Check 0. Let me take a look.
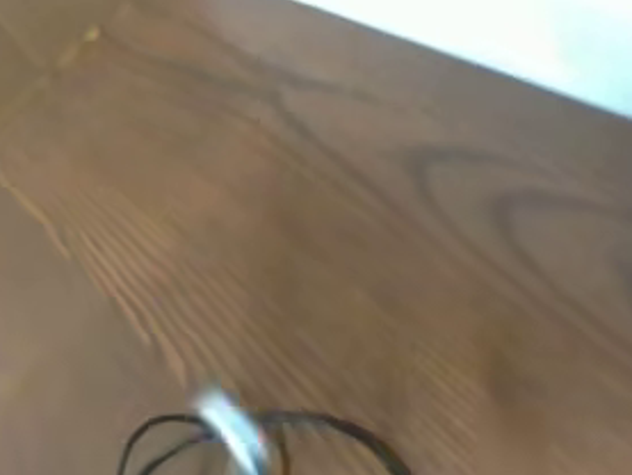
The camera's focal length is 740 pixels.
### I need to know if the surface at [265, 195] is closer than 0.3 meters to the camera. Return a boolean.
False

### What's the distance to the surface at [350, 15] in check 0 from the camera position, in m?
0.738 meters

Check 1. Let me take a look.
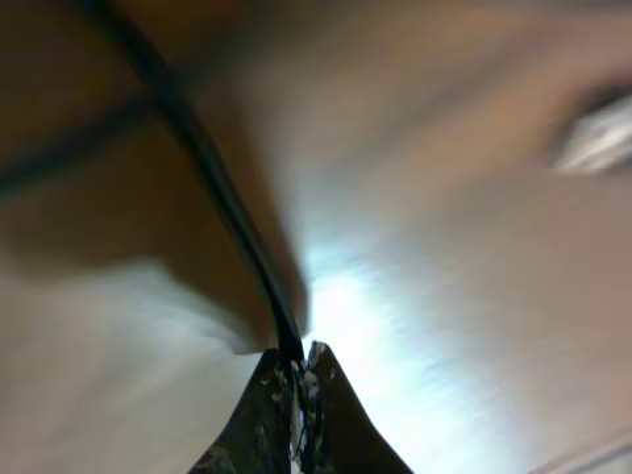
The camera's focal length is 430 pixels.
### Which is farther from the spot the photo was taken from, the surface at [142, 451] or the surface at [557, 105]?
The surface at [142, 451]

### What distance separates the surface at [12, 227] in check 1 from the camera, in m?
0.076 meters

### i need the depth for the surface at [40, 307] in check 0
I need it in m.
0.676 meters

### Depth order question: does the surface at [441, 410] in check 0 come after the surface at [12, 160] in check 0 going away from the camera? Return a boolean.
False

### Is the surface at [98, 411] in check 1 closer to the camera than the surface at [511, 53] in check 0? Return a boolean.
True

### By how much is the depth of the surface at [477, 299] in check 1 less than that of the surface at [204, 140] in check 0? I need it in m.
0.606 meters

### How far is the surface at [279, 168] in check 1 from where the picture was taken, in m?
0.084 meters

